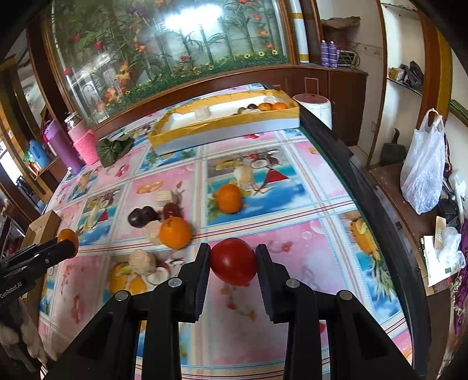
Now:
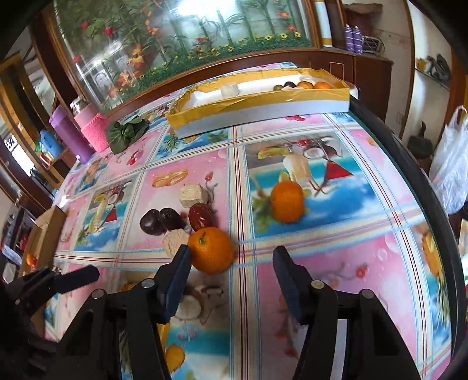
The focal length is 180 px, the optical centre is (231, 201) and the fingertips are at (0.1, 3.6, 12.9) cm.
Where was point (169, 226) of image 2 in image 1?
[149, 219]
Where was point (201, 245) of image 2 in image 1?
[168, 228]
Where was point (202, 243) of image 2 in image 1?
[168, 226]
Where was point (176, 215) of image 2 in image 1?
[154, 213]
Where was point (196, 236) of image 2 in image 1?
[165, 222]
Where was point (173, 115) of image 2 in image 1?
[153, 136]
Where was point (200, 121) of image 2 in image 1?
[175, 141]
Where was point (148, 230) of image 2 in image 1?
[133, 223]
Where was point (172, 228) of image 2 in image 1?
[151, 220]
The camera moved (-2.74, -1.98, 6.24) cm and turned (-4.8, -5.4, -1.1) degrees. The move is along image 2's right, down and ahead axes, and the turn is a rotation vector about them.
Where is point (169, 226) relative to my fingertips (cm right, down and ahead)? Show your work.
Match in image 1: (149, 219)
Lens distortion: small
Corrected for the turn = (149, 219) rotated by (4.8, 5.4, 1.1) degrees = (169, 202)
Shift in y = 202 - 226 = -24 px
Pixels from centre = 202 - 201 = 1 px
Depth = (focal length × move down - pixels from centre × move ahead) / shift = (180 × (-1.98) - 1 × 6.24) / (-24) = (-356.4 - 6.24) / (-24) = -362.64 / (-24) = 15.1 cm
Right of the camera ≈ -5.4 cm
Down from the camera ≈ 2.2 cm
Offset = (right, down, depth) - fingertips = (-5.4, 2.2, 15.1) - (0.1, 3.6, 12.9) = (-5.5, -1.4, 2.2) cm
Between the fingers? no
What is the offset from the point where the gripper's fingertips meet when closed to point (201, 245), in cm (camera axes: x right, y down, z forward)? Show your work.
Match in image 1: (168, 228)
Lens distortion: small
Corrected for the turn = (168, 228) rotated by (4.8, 5.4, 1.1) degrees = (187, 211)
Shift in y = 211 - 245 = -34 px
Pixels from centre = 211 - 201 = 10 px
Depth = (focal length × move down - pixels from centre × move ahead) / shift = (180 × (-1.98) - 10 × 6.24) / (-34) = (-356.4 - 62.4) / (-34) = -418.8 / (-34) = 12.3 cm
Right of the camera = (x - centre x) × depth / focal length = (201 - 231) × 12.3 / 180 = -2.0 cm
Down from the camera = (y - centre y) × depth / focal length = (245 - 201) × 12.3 / 180 = 3.0 cm
Offset = (right, down, depth) - fingertips = (-2.0, 3.0, 12.3) - (0.1, 3.6, 12.9) = (-2.1, -0.6, -0.6) cm
Between the fingers? maybe
